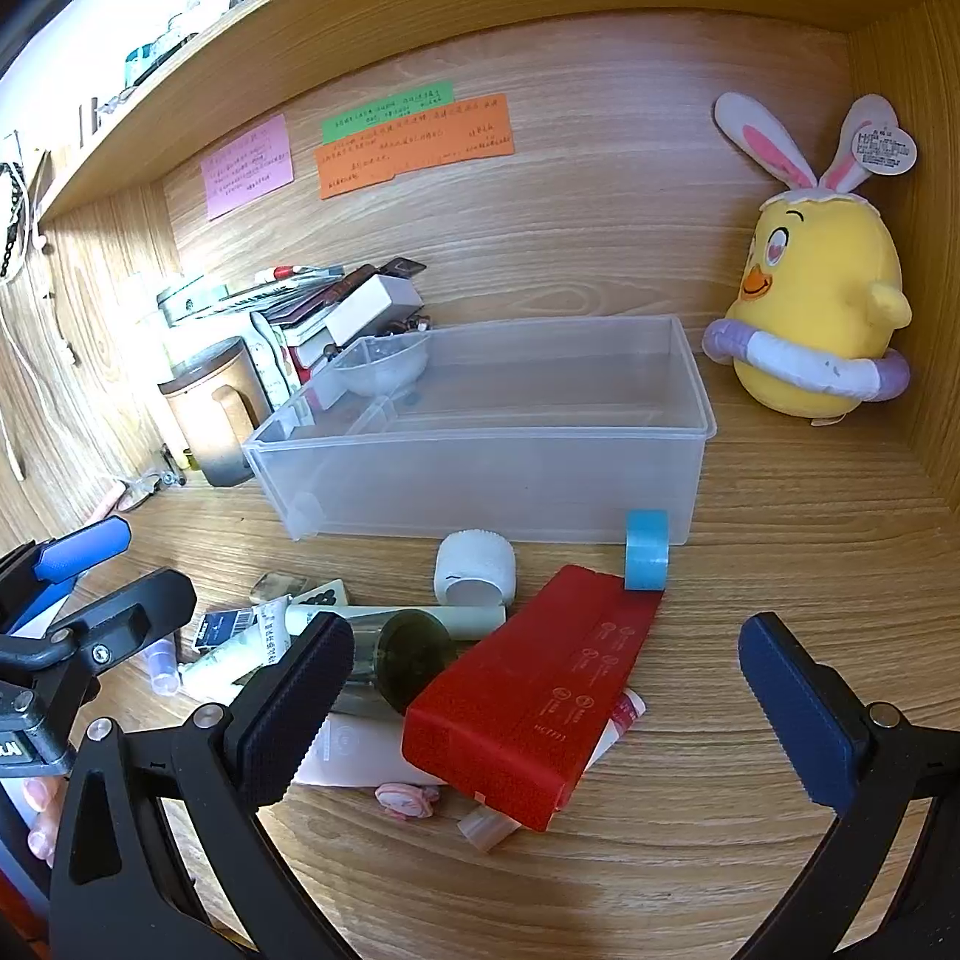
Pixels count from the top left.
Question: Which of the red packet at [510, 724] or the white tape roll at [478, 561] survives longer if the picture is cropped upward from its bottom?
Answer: the white tape roll

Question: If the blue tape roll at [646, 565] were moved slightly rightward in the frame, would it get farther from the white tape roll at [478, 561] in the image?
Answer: yes

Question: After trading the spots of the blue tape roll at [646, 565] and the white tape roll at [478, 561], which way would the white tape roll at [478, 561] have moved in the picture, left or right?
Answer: right

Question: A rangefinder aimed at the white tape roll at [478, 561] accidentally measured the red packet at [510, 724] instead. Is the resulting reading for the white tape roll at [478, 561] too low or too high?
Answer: too low

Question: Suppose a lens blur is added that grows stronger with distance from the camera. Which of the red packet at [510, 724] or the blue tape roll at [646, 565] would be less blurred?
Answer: the red packet

